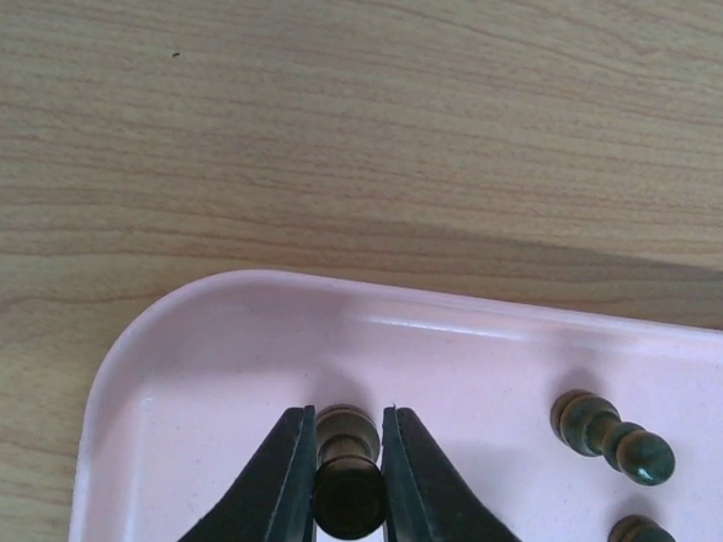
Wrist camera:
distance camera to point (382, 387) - 11.5 centimetres
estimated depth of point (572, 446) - 11.9 centimetres
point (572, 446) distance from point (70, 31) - 15.1 centimetres
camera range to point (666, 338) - 12.2 centimetres
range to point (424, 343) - 11.7 centimetres
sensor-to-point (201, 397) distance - 10.8 centimetres
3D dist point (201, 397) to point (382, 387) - 4.2 centimetres
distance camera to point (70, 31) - 10.3 centimetres
